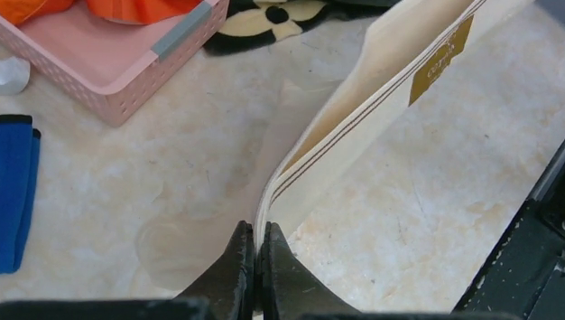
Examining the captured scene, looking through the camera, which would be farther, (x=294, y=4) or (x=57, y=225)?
(x=294, y=4)

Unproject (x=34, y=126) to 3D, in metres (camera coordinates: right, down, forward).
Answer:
(-0.253, -0.035, 0.383)

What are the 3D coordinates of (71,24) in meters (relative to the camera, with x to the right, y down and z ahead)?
(-0.237, -0.152, 0.431)

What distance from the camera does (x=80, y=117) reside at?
399 millimetres

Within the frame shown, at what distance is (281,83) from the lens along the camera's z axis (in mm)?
480

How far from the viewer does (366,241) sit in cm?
42.5

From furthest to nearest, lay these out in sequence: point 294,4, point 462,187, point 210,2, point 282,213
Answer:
point 294,4, point 462,187, point 210,2, point 282,213

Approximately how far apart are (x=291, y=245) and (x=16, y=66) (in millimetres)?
331

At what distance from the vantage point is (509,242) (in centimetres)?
47.0

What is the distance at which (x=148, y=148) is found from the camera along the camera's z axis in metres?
0.405

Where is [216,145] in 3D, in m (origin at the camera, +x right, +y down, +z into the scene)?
(-0.073, -0.016, 0.426)

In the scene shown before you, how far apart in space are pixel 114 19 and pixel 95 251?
0.247 meters

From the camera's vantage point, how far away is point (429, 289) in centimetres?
42.2

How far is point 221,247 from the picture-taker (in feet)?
1.260

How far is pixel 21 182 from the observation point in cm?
34.3

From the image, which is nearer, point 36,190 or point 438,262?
point 36,190

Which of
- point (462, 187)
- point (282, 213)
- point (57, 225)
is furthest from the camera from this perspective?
point (462, 187)

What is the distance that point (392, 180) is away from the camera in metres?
0.464

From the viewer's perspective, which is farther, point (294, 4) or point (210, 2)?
point (294, 4)

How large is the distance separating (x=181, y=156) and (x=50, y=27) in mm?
208

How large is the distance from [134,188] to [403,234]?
0.968 feet

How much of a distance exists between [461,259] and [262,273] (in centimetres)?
41.3

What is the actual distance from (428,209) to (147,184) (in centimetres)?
31.7
